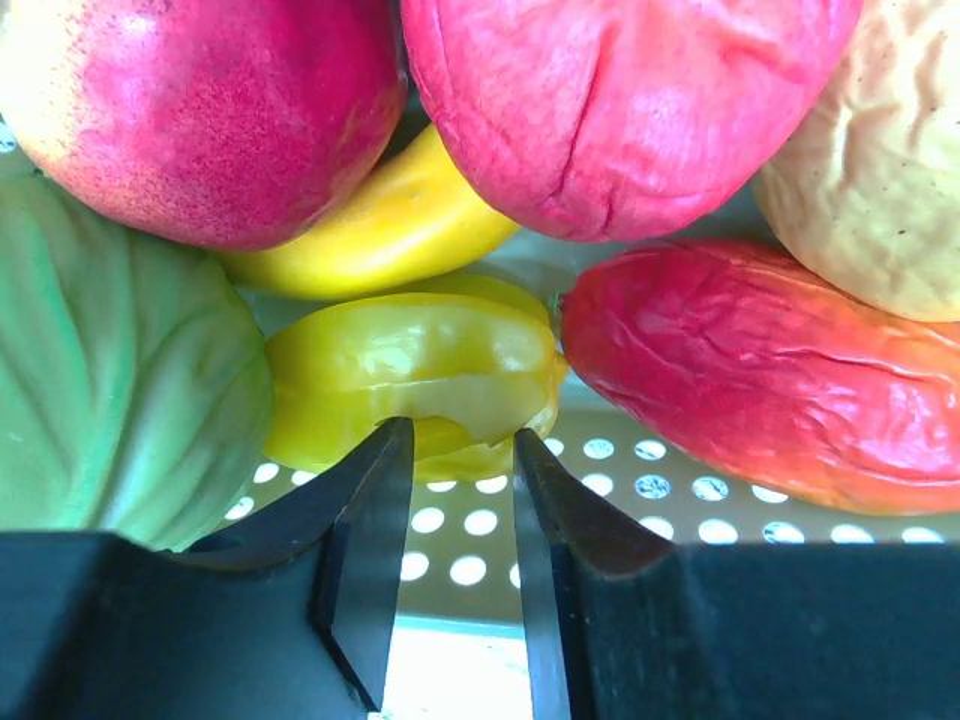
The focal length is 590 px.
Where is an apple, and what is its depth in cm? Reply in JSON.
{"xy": [597, 119], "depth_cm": 7.5}
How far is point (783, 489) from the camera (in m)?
0.133
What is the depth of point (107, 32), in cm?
8.6
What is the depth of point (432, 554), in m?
0.144
